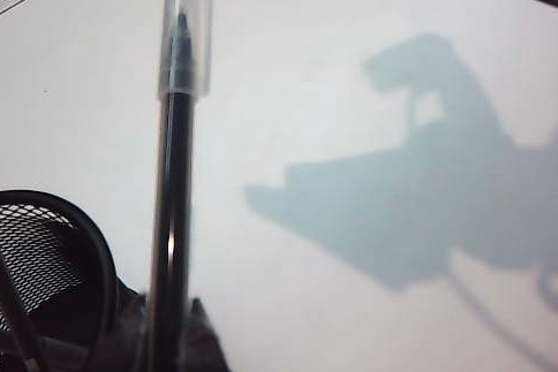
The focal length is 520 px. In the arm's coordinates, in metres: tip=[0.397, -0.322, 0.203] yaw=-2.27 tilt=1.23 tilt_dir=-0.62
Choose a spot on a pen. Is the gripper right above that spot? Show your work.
Pen: at (175, 179)
Going straight down, the gripper lands at: (170, 325)
Error right in the picture ≈ 0.001 m
Error up in the picture ≈ 0.028 m
Picture right, in the arm's axes = (cos(yaw), sin(yaw)) = (cos(-2.27), sin(-2.27)) = (-0.644, -0.765)
Picture up, in the arm's axes = (-sin(yaw), cos(yaw)) = (0.765, -0.644)
Move = error right × picture right + error up × picture up = 0.001 × (-0.644, -0.765) + 0.028 × (0.765, -0.644) = (0.021, -0.019) m
Target = tip + move = (0.397, -0.322) + (0.021, -0.019) = (0.418, -0.341) m
Length of the move = √(0.021² + (-0.019)²) = 0.028 m
Lined up (within 0.02 m)? 0.028 ≥ 0.02, so no
